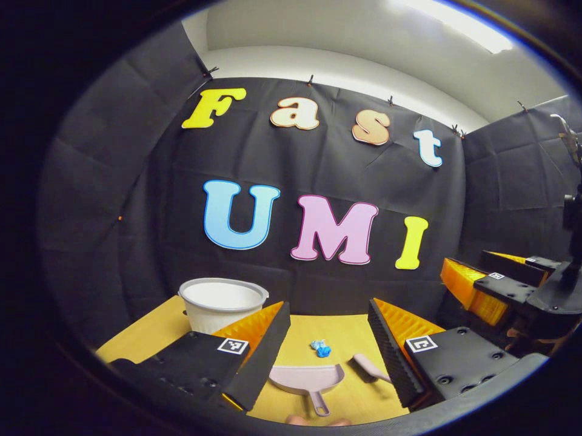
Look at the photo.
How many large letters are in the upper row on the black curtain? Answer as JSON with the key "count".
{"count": 4}

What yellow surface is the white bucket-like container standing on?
a table

Which object lies further away from the lens, the surface at (256, 164) or the white garbage bin at pixel (222, 303)? Tell me briefly.
The surface at (256, 164) is deeper.

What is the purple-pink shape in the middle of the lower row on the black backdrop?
the letter M

Estimate how far from the lens the surface at (441, 164) is. Use centimetres. Tell me briefly.
Looks like 86.3 centimetres.

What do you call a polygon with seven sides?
a heptagon

